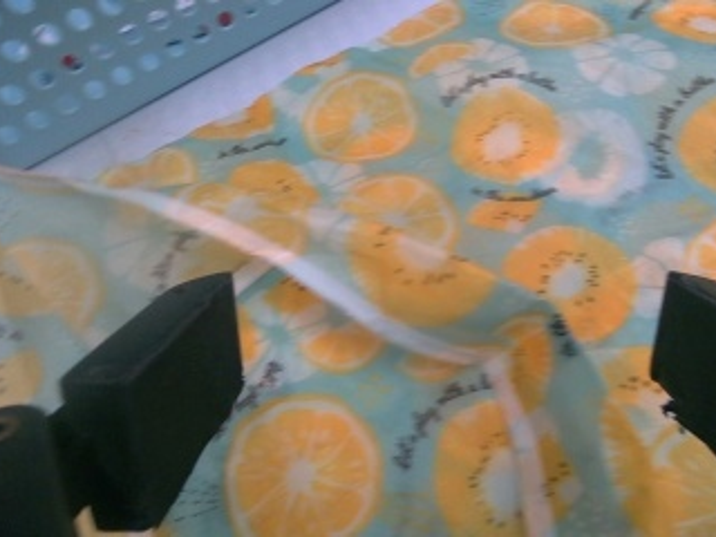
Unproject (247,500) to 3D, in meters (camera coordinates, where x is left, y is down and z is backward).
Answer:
(0.035, 0.074, -0.158)

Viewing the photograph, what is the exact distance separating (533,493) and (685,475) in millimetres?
45

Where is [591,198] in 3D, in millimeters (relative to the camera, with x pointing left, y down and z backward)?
(-94, -28, -186)

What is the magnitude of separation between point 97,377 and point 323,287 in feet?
0.402

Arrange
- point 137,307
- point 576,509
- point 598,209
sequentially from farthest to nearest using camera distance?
point 137,307 > point 598,209 > point 576,509

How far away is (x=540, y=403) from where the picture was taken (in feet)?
0.513

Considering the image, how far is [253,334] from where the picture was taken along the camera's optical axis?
0.186m

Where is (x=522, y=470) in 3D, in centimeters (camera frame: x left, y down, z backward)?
(-5.2, 6.3, -14.8)

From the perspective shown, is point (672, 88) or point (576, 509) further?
point (672, 88)

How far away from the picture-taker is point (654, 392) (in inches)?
5.88

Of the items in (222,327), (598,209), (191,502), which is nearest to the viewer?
(222,327)

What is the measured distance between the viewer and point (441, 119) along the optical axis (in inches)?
8.61

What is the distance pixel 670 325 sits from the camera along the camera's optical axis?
8.7 cm

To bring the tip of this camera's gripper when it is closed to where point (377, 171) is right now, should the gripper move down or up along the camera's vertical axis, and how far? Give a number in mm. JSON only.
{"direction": "up", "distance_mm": 49}

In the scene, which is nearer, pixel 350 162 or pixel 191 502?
pixel 191 502

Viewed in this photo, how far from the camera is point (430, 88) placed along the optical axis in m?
0.229

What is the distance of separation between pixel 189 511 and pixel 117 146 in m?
0.183

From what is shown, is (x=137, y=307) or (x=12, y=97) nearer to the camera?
(x=137, y=307)

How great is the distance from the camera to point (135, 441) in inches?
2.65

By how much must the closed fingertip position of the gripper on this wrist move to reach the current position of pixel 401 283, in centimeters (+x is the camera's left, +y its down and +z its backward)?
(0.2, -0.1, -7.6)

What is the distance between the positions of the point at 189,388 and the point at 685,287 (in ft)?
0.288

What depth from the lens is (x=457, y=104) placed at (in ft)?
0.727

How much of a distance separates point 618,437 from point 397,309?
8.5cm

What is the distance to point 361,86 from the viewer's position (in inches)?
9.30

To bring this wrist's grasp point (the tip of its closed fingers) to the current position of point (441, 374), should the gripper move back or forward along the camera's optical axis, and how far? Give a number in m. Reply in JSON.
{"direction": "forward", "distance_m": 0.057}

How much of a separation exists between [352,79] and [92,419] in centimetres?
20.9

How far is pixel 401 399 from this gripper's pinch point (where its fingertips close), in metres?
0.066
